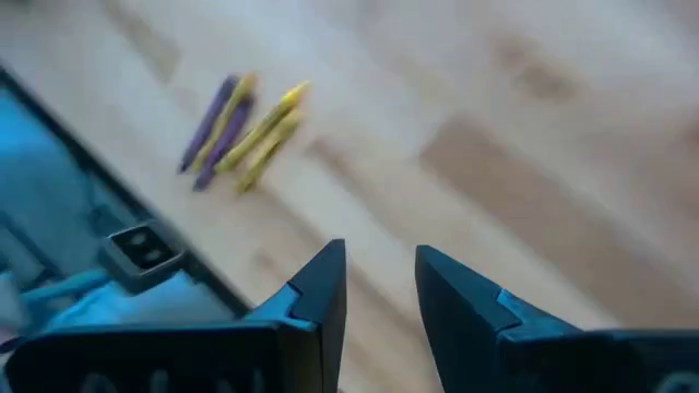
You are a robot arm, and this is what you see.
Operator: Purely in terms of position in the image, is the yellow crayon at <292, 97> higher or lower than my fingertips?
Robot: The yellow crayon at <292, 97> is higher in the image.
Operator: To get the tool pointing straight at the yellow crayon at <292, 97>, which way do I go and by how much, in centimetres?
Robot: 5.5 centimetres to the left and 3.4 centimetres up to line up with the yellow crayon at <292, 97>.
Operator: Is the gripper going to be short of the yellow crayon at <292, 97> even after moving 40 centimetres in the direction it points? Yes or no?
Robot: No
